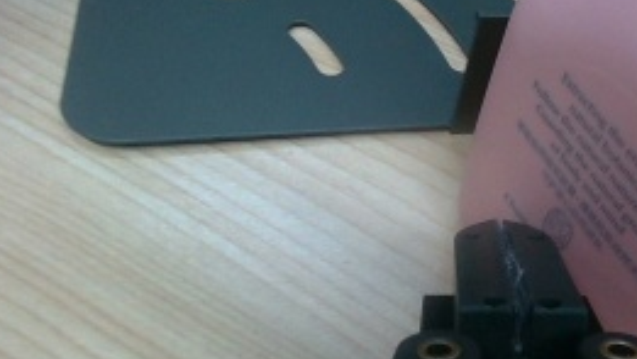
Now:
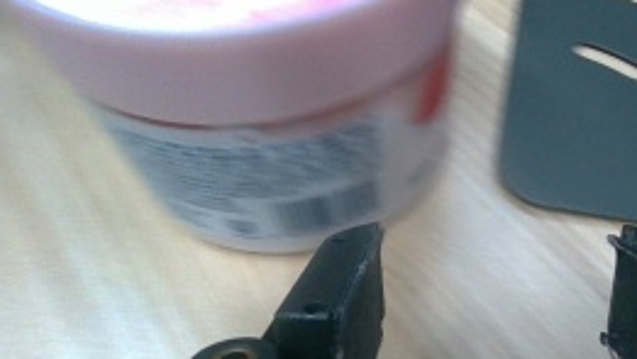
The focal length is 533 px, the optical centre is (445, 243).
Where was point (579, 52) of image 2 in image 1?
out of view
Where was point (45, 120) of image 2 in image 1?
out of view
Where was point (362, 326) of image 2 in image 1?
on the gripper
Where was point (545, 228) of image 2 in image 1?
[133, 166]
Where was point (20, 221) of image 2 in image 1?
out of view
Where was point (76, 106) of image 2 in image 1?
out of view
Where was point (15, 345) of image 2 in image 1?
out of view
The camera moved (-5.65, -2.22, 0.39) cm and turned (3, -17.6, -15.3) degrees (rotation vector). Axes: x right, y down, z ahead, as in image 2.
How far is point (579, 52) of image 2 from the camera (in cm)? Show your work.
Match in image 1: out of view, so can't triangulate
Estimated depth ≈ 18.5 cm
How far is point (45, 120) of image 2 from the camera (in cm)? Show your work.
Match in image 1: out of view, so can't triangulate
Estimated depth ≈ 16.1 cm
